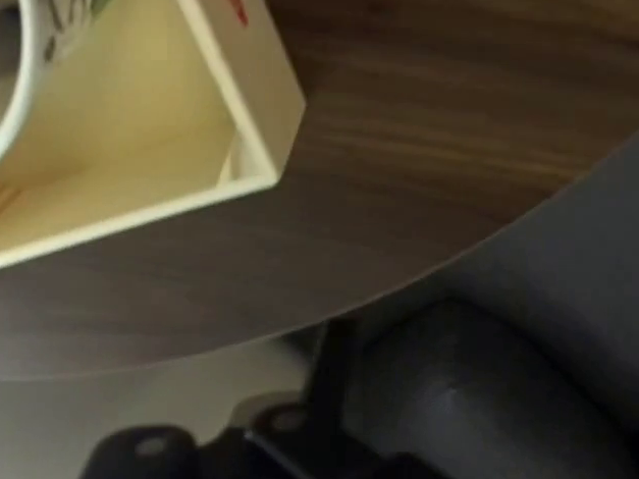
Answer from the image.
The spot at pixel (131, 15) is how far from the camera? Roughly 263 mm
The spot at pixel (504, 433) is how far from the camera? Roughly 974 mm
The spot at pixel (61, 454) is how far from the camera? Roughly 758 mm
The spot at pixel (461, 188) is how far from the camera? Roughly 283 mm
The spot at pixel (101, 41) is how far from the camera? Roughly 270 mm
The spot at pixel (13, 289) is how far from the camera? Roughly 329 mm
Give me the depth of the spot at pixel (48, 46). Roughly 165 mm
